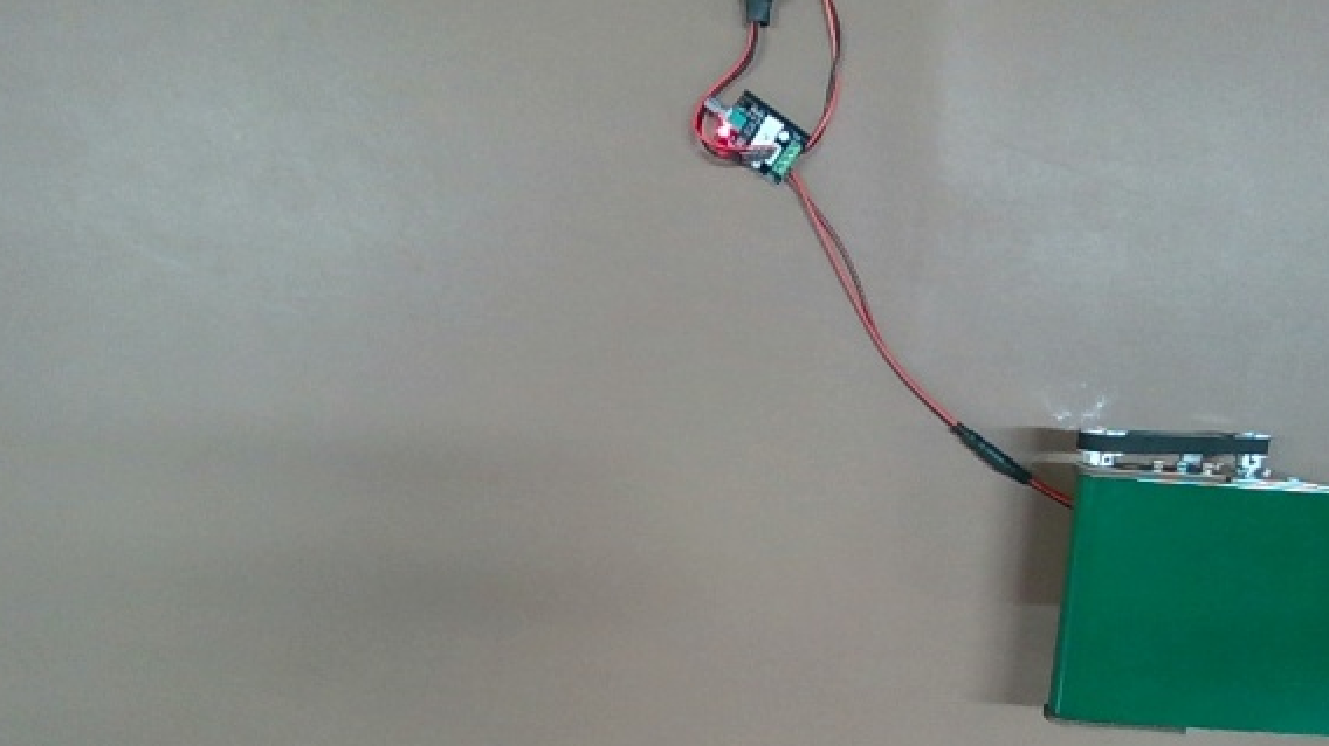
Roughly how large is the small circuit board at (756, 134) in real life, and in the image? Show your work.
Physical size ≈ 4.8 cm
Edge pixels: (728, 116), (795, 160)
Apparent size = √((795 - 728)² + (160 - 116)²) = 80 px
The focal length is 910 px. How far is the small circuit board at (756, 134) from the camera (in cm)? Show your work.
Distance from the camera = focal length × physical size / apparent size = 910 × 4.8 / 80 = 54.6 cm
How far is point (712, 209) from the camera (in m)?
0.567
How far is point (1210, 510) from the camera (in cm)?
51.8
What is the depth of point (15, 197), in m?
0.585
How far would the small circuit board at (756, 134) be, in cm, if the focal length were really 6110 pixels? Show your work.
Distance from the camera = focal length × physical size / apparent size = 6110 × 4.8 / 80 = 366.6 cm
